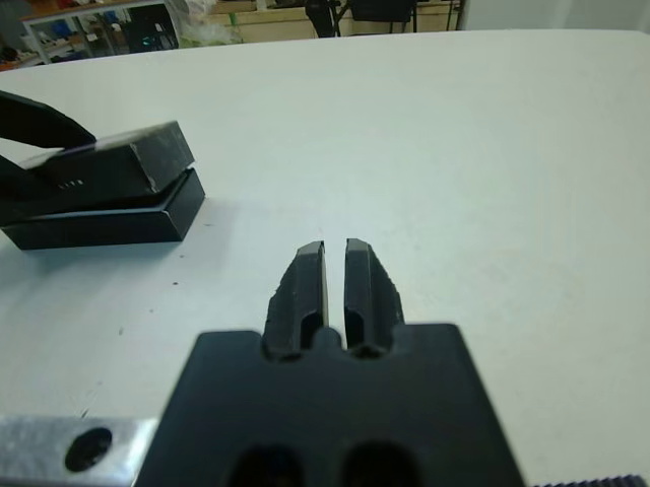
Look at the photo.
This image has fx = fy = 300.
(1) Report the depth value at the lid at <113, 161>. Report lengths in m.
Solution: Approximately 0.178 meters
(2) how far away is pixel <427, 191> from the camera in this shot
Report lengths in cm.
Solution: Approximately 22.8 centimeters
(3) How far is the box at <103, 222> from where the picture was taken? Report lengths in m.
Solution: Approximately 0.200 meters
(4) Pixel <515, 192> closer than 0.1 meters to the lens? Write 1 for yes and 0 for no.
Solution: 0
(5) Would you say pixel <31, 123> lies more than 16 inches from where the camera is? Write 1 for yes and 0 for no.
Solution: 0
